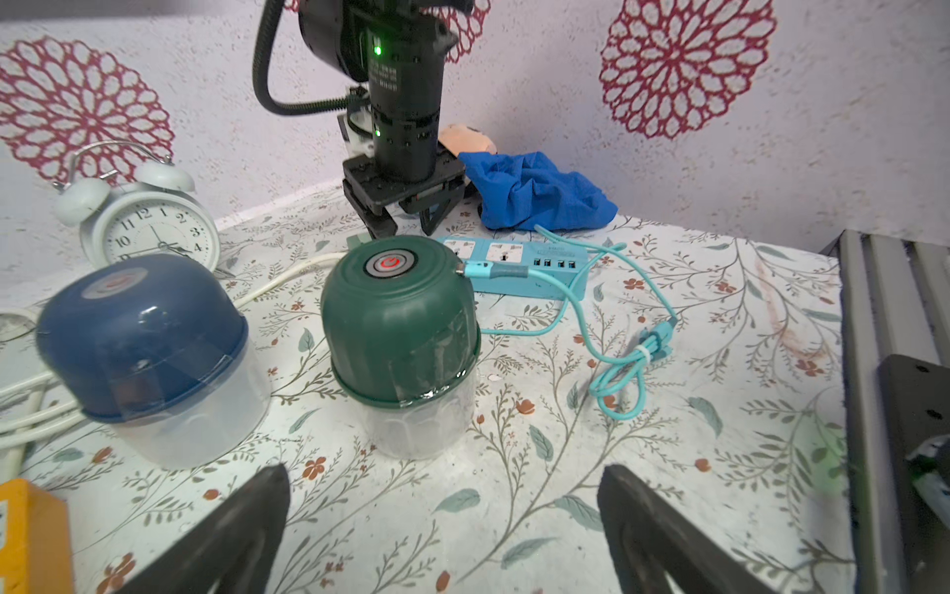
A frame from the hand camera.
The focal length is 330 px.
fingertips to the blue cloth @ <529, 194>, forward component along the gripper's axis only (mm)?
Approx. 354 mm.
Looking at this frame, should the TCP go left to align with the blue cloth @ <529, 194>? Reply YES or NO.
NO
